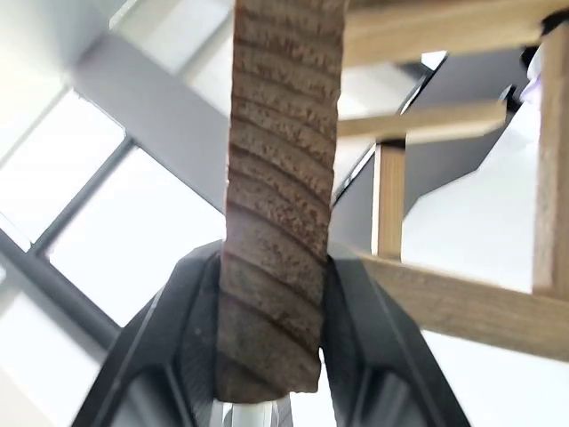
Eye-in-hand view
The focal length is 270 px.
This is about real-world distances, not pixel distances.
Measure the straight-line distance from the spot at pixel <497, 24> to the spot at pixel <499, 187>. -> roughly 53.5 centimeters
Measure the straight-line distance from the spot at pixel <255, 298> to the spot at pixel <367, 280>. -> roughly 2.9 centimeters
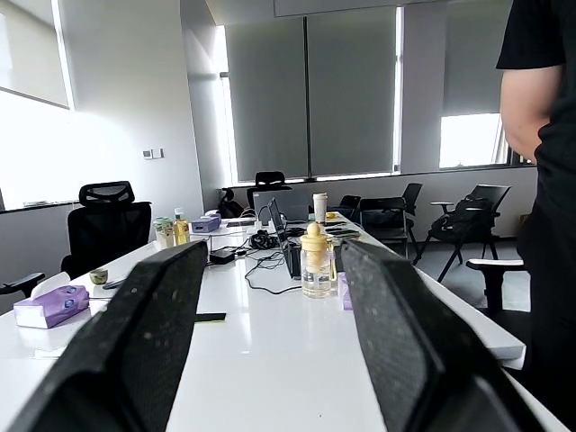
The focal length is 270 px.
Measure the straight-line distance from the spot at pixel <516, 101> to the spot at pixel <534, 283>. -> roughly 32.9 centimeters
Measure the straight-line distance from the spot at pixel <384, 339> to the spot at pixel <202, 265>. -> roughly 6.5 centimeters
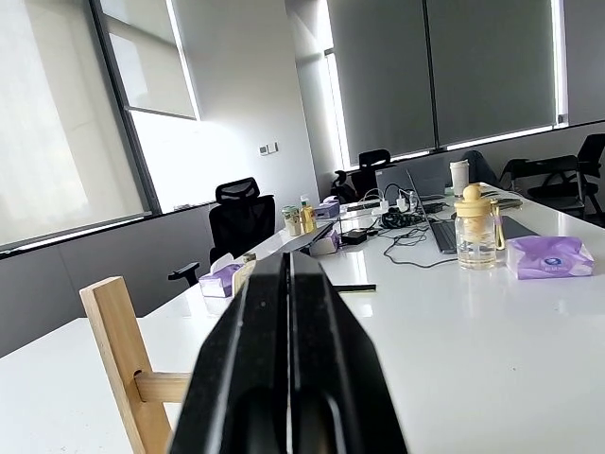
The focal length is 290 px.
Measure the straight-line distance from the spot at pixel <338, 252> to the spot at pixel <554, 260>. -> roughly 56.5 centimeters
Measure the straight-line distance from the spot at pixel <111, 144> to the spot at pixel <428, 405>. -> roughly 213.4 centimeters
